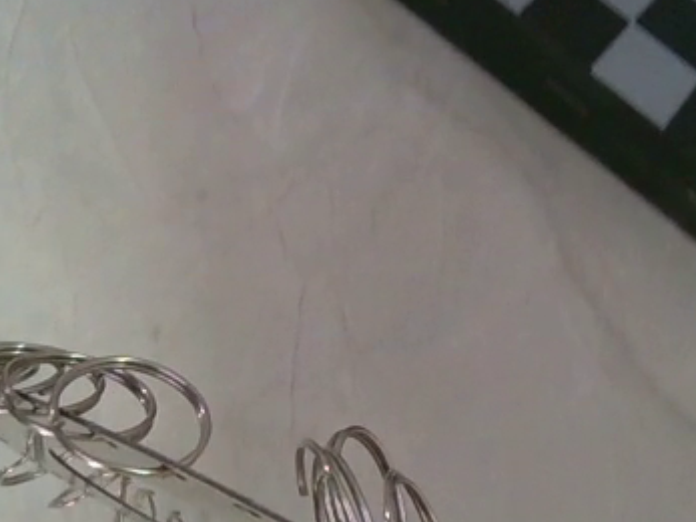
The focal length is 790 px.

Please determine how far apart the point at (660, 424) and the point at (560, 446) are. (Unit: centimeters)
4.8 centimeters

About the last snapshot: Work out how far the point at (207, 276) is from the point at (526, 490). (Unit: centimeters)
14.8 centimeters

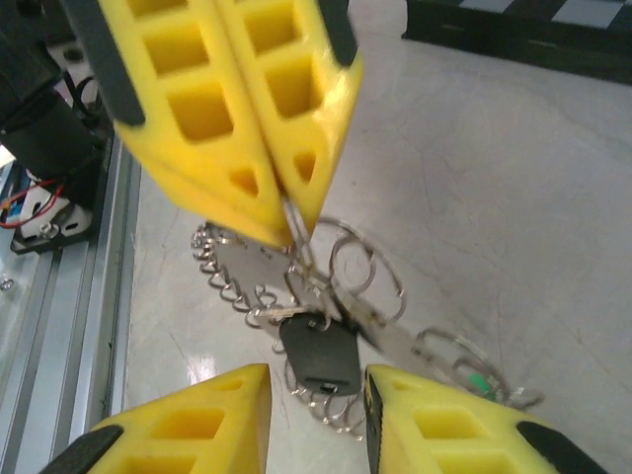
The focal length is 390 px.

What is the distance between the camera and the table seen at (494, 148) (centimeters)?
29.5 centimeters

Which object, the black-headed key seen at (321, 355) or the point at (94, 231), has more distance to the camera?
the point at (94, 231)

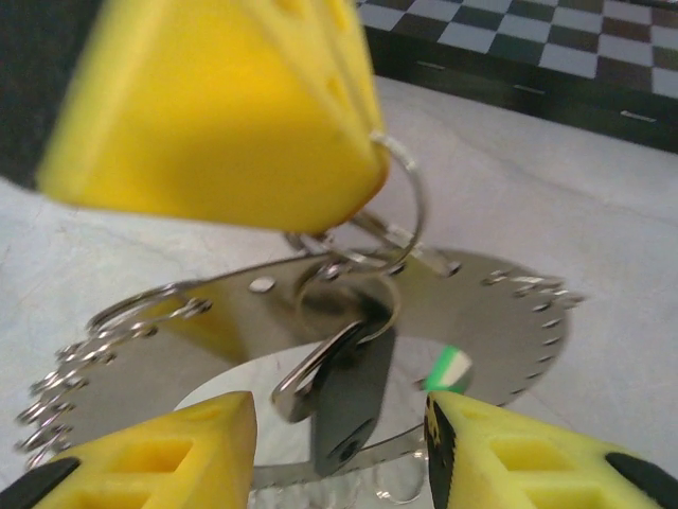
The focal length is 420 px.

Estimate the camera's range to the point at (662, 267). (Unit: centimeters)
24.8 centimeters

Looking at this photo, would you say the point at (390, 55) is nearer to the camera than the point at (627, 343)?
no

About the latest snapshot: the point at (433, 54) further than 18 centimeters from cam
yes

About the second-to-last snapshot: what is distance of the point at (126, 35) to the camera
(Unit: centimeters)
7.0 centimeters

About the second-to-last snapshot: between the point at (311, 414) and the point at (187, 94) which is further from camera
the point at (311, 414)

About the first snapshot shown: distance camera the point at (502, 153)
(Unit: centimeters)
36.1 centimeters

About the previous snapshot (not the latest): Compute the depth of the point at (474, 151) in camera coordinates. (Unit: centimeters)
29.6 centimeters

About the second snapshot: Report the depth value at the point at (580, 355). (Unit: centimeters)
19.9 centimeters

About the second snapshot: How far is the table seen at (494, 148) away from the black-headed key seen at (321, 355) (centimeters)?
25.4 centimeters

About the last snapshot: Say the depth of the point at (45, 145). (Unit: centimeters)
4.4 centimeters

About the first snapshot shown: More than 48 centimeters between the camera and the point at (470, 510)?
no

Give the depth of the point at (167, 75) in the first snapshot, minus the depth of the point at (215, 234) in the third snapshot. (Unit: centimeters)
8.7 centimeters

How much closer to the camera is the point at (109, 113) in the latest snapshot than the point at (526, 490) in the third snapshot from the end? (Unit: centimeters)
25.7 centimeters

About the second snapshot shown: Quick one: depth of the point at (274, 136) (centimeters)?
7.6 centimeters

